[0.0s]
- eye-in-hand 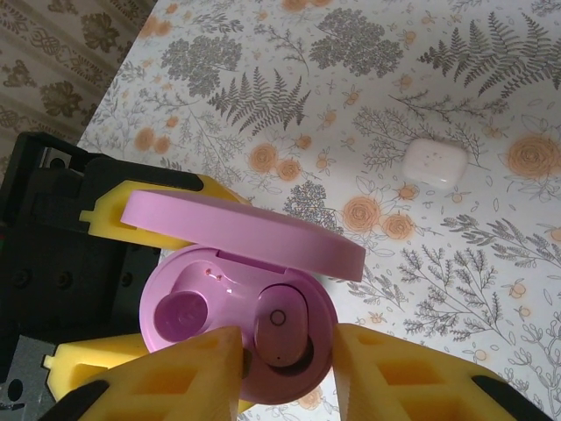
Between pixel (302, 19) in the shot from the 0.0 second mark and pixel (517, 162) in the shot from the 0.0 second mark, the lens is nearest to pixel (517, 162) in the shot from the 0.0 second mark.
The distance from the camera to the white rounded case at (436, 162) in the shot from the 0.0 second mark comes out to 341mm.
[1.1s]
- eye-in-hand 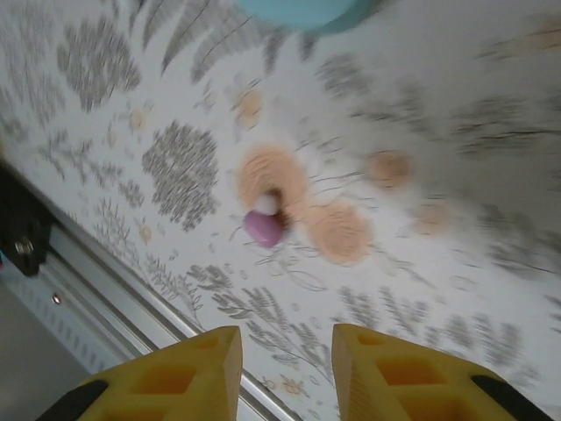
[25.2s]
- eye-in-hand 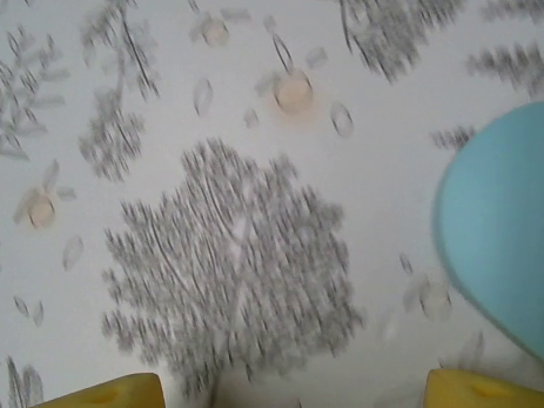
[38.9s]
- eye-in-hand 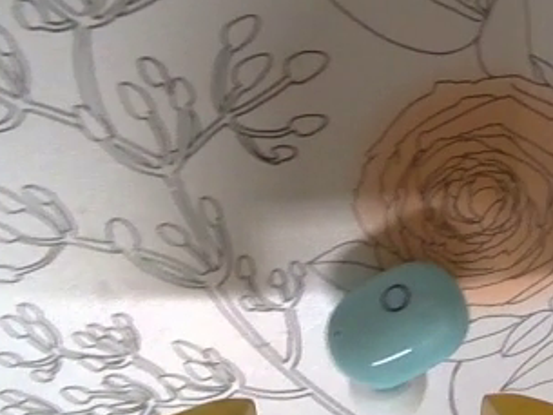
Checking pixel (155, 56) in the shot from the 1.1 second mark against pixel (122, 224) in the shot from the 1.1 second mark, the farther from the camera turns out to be pixel (122, 224) in the shot from the 1.1 second mark.
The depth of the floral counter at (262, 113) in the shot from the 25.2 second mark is 111mm.
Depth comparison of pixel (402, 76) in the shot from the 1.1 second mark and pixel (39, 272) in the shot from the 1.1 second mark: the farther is pixel (39, 272) in the shot from the 1.1 second mark.
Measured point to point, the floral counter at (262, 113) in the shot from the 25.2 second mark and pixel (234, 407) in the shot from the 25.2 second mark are 69mm apart.
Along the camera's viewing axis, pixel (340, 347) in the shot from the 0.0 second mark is 82mm out.
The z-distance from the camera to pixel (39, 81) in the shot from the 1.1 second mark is 238mm.
